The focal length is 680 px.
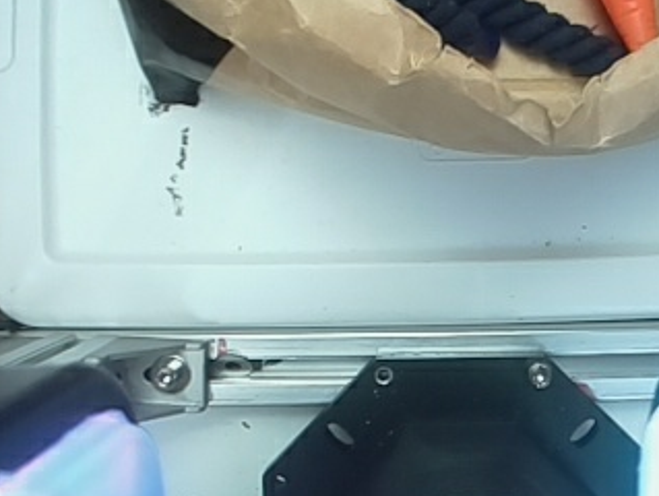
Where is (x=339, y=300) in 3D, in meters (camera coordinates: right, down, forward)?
(0.004, 0.022, 0.283)

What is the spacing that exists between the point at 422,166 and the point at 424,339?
0.07m

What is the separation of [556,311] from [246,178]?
0.452ft

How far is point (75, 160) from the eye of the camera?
0.29 metres

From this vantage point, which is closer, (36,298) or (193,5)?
(193,5)

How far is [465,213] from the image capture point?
27.7 centimetres

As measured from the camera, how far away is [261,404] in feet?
0.95

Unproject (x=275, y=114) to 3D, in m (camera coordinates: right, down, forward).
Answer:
(-0.023, -0.055, 0.281)

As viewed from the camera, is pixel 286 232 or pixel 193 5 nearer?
pixel 193 5

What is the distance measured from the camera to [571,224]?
27.3 cm

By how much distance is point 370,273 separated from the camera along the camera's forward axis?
0.923ft

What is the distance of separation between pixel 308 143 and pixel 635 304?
0.15 meters

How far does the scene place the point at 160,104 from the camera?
0.936 feet

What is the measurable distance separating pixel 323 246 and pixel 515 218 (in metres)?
0.08

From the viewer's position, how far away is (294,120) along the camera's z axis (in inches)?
11.05

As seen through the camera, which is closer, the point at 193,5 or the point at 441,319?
the point at 193,5

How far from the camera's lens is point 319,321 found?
28.4cm

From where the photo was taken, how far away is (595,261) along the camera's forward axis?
10.75 inches

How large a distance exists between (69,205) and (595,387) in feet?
0.76

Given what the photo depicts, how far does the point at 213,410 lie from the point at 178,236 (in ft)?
0.24

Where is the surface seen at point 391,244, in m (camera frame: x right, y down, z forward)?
(0.025, -0.001, 0.280)
